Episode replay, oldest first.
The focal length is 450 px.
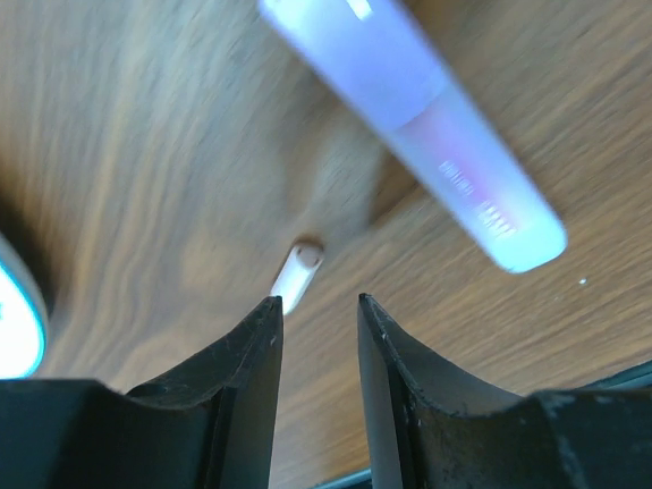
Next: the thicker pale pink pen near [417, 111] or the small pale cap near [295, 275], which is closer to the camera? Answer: thicker pale pink pen
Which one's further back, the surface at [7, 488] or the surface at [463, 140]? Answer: surface at [463, 140]
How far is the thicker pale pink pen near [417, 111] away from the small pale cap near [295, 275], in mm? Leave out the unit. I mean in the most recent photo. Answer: 85
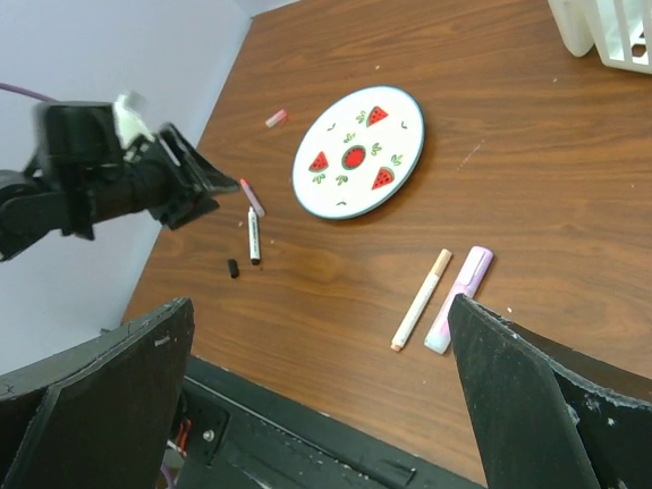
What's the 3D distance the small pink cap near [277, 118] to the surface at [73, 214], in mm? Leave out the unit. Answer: 419
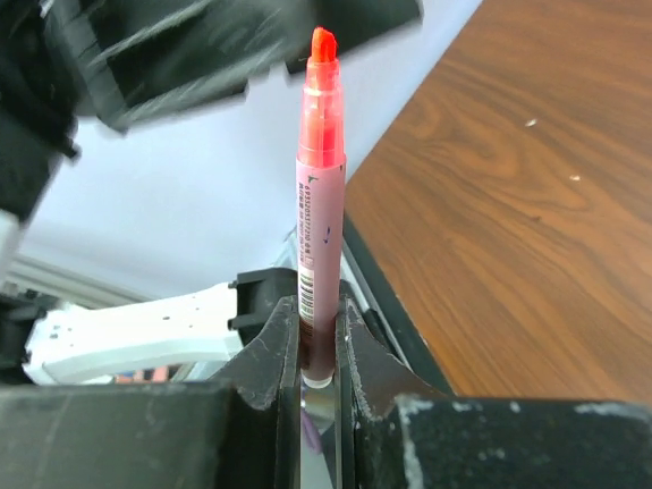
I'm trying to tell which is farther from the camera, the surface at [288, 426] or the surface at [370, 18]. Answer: surface at [370, 18]
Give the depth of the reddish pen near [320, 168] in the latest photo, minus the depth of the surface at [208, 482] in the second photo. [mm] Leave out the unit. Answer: -455
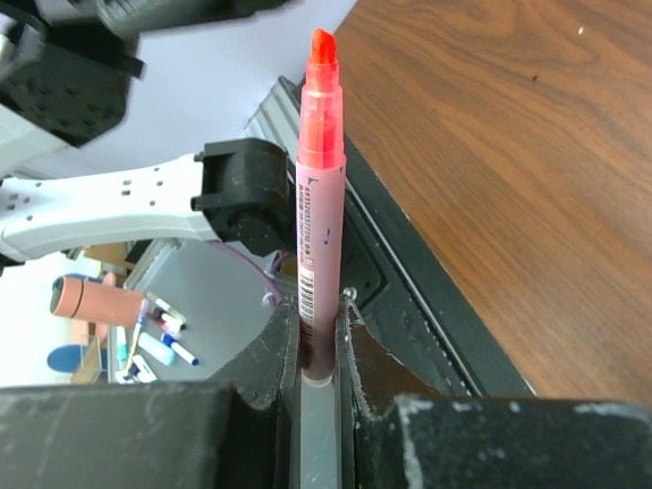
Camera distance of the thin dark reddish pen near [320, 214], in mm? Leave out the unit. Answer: 103
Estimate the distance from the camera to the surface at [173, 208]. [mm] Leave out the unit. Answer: 361
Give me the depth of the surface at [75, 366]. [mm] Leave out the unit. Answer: 2203
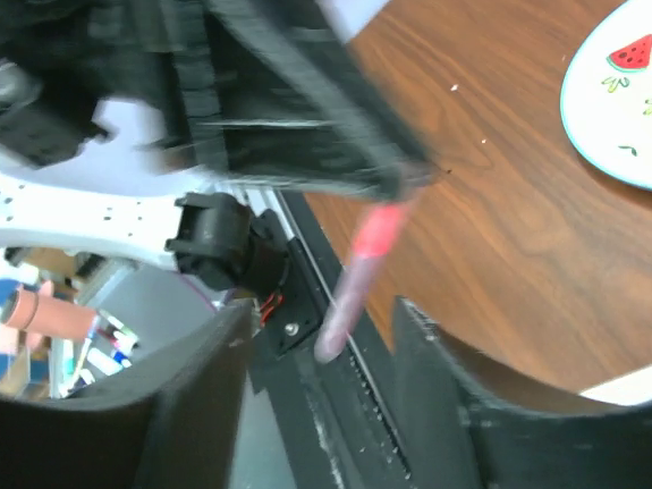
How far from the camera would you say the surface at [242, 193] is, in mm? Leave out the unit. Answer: 659
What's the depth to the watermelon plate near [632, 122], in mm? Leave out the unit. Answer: 353
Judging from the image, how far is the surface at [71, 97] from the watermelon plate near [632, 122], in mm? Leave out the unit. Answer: 398
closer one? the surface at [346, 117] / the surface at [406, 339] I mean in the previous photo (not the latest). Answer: surface at [406, 339]
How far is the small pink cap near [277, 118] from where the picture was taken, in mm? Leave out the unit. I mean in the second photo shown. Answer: 764
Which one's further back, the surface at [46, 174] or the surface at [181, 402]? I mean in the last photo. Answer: surface at [46, 174]
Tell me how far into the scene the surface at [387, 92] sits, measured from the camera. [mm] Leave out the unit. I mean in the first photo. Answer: 106
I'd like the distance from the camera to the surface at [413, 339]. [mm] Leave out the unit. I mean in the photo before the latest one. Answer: 363
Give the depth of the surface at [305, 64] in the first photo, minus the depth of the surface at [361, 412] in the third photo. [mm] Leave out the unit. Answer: 59
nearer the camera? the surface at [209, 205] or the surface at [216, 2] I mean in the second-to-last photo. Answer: surface at [216, 2]
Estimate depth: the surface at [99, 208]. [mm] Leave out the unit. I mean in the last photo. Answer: 425
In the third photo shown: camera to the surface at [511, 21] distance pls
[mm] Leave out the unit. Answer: 511
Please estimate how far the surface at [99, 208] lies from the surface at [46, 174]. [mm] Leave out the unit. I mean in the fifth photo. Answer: 315
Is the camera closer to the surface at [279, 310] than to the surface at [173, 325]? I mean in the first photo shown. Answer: yes
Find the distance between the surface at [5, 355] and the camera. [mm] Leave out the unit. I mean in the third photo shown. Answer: 377
